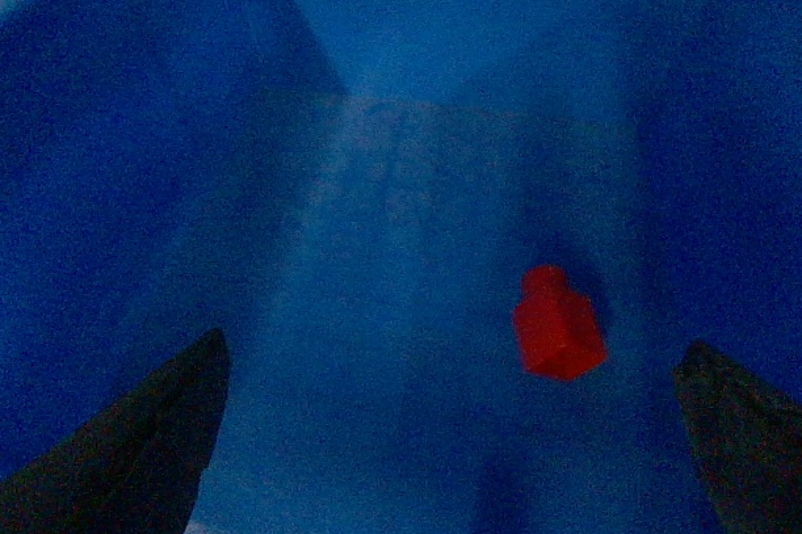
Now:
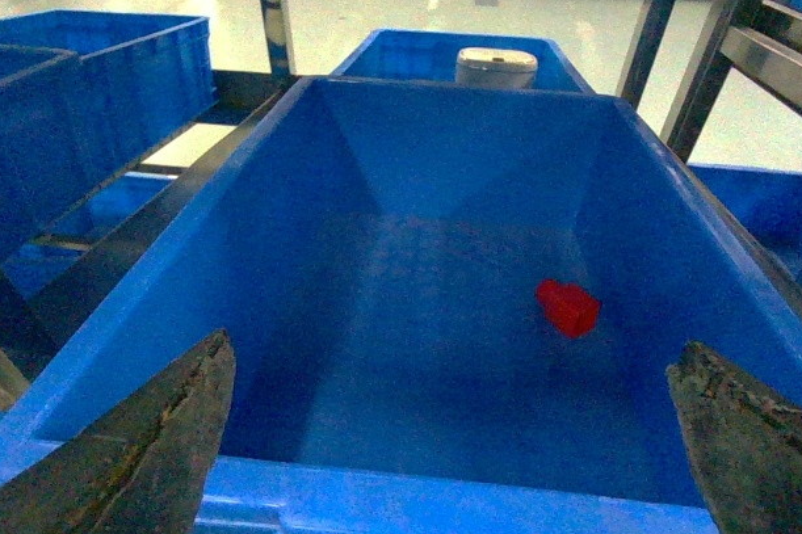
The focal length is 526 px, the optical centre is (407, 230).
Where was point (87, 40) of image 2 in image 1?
out of view
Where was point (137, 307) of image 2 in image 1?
out of view
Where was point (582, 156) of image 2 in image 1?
[682, 0]
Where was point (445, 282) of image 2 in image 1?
[431, 219]
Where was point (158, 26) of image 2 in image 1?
out of view
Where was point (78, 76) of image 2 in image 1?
out of view
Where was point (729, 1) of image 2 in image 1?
out of view
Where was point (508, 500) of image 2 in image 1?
out of view
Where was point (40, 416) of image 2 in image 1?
out of view
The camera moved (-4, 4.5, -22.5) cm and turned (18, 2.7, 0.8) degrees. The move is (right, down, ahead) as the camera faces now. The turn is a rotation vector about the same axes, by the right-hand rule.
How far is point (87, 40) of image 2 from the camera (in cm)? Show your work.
Match in image 1: out of view, so can't triangulate
Estimated depth ≈ 105.5 cm
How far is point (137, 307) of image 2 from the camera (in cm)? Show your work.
Match in image 1: out of view, so can't triangulate
Estimated depth ≈ 26.2 cm
